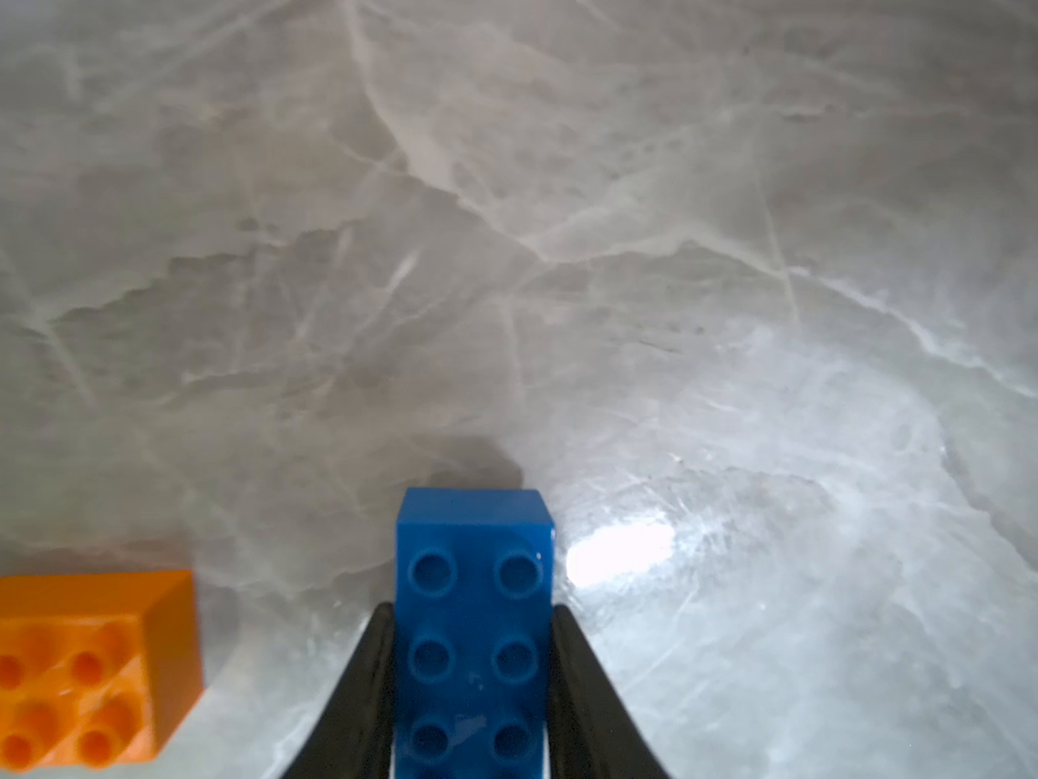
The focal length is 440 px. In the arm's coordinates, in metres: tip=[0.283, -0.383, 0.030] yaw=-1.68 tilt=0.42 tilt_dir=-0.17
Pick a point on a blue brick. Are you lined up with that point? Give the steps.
Blue brick: at (473, 641)
Spot straight below the gripper: (470, 631)
Error right in the image ≈ 0.000 m
Error up in the image ≈ 0.005 m (measured in the arm's xy plane; from this camera angle, the point appears below the landing spot)
Image right, in the arm's axes = (cos(yaw), sin(yaw)) = (cos(-1.68), sin(-1.68)) = (-0.109, -0.994)
Image up, in the arm's axes = (-sin(yaw), cos(yaw)) = (0.994, -0.109)
Move = error right × image right + error up × image up = 0.000 × (-0.109, -0.994) + 0.005 × (0.994, -0.109) = (0.005, -0.001) m
Goal = tip + move = (0.283, -0.383) + (0.005, -0.001) = (0.288, -0.384) m
Distance to move = √(0.005² + (-0.001)²) = 0.005 m
Lined up (within 0.02 m)? 0.005 < 0.02, so yes
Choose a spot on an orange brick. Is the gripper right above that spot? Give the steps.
Orange brick: at (50, 668)
Spot straight below the gripper: (470, 631)
Error right in the image ≈ -0.088 m
Error up in the image ≈ -0.005 m
Image right, in the arm's axes = (cos(yaw), sin(yaw)) = (cos(-1.68), sin(-1.68)) = (-0.109, -0.994)
Image up, in the arm's axes = (-sin(yaw), cos(yaw)) = (0.994, -0.109)
Move = error right × image right + error up × image up = -0.088 × (-0.109, -0.994) + (-0.005) × (0.994, -0.109) = (0.005, 0.088) m
Goal = tip + move = (0.283, -0.383) + (0.005, 0.088) = (0.288, -0.295) m
Distance to move = √(0.005² + 0.088²) = 0.088 m
Lined up (within 0.02 m)? 0.088 ≥ 0.02, so no
